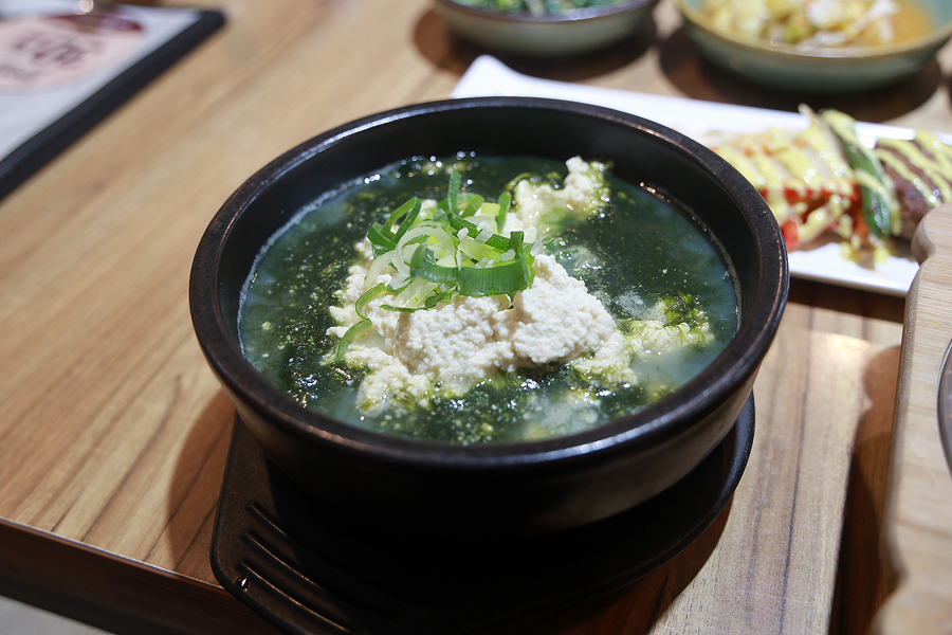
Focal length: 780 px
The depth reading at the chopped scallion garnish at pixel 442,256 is 26.9 cm.
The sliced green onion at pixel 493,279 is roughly 0.9 cm across.
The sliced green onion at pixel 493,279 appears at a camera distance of 24.7 cm.
